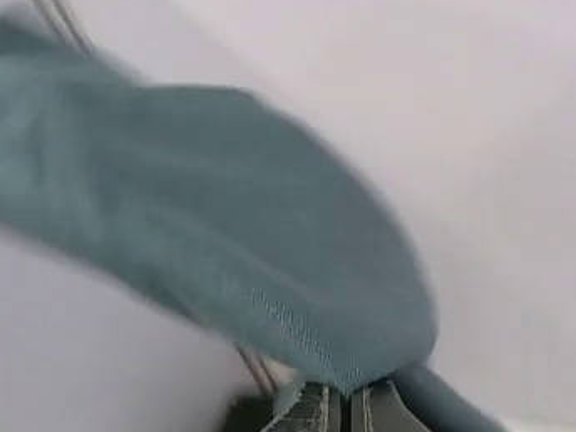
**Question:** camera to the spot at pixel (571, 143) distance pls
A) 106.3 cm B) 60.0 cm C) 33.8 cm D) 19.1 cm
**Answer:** B) 60.0 cm

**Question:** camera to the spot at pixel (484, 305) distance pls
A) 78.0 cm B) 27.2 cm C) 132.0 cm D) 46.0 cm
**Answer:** A) 78.0 cm

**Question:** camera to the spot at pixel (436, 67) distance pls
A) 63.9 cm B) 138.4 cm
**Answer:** A) 63.9 cm

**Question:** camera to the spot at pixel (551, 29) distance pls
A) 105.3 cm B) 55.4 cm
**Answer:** B) 55.4 cm

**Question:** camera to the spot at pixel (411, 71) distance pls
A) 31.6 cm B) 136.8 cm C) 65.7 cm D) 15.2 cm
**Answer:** C) 65.7 cm

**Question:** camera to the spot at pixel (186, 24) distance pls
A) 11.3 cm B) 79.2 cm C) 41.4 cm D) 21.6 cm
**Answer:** B) 79.2 cm

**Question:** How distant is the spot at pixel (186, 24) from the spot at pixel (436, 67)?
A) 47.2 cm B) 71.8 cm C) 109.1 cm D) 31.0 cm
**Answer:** D) 31.0 cm

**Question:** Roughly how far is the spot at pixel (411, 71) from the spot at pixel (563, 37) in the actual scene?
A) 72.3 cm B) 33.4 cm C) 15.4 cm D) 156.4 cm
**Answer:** C) 15.4 cm

